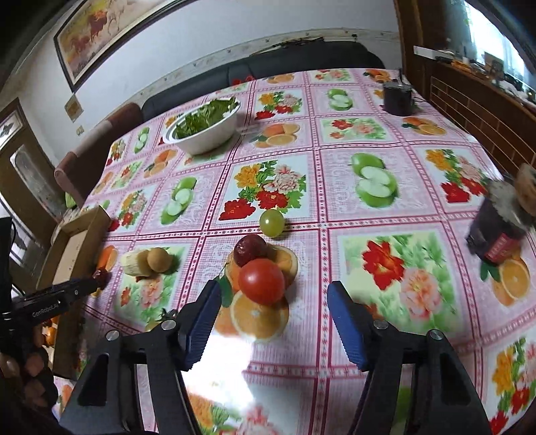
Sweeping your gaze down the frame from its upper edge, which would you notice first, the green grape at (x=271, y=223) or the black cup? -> the black cup
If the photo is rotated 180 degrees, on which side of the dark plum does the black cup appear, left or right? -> left
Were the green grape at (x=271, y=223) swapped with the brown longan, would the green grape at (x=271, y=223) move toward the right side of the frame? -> no
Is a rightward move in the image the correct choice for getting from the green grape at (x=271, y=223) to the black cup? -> yes
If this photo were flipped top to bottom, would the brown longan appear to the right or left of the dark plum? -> left
